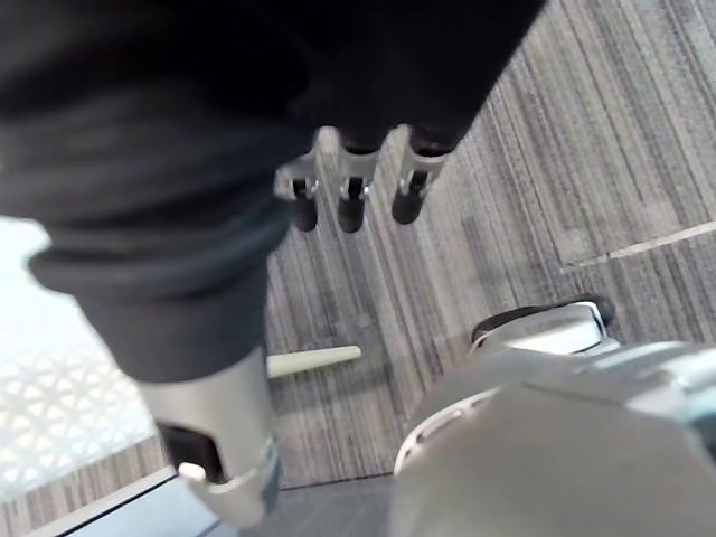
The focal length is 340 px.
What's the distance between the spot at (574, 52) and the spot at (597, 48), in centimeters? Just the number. 2.9
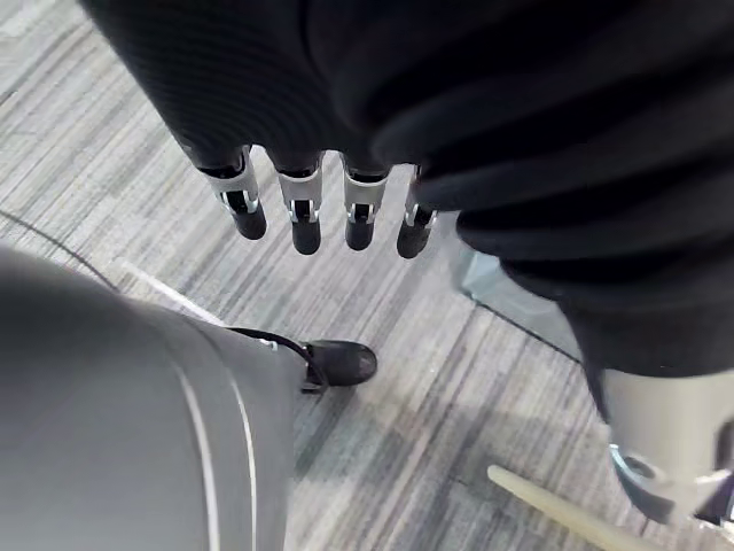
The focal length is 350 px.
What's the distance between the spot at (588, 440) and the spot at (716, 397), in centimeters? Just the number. 54.5
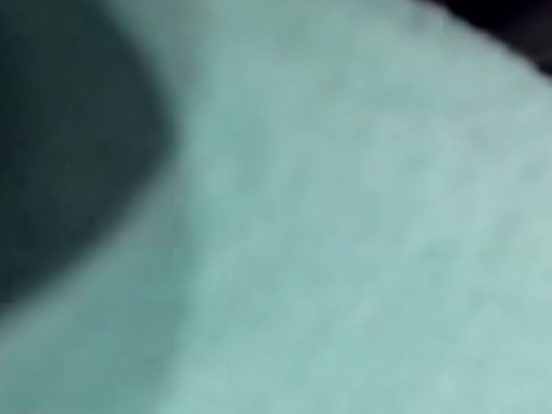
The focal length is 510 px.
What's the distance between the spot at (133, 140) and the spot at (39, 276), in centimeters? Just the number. 1.3
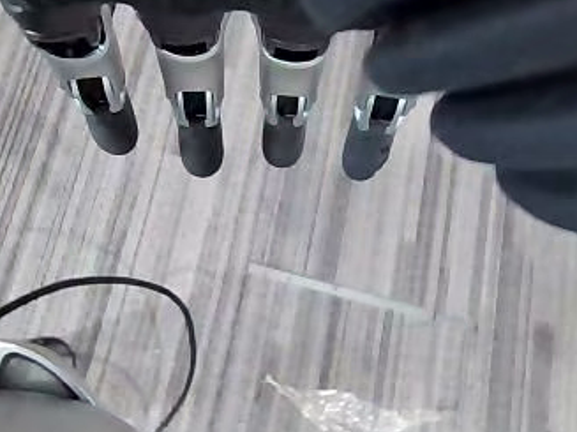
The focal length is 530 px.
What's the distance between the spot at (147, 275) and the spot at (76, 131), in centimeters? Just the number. 19.2
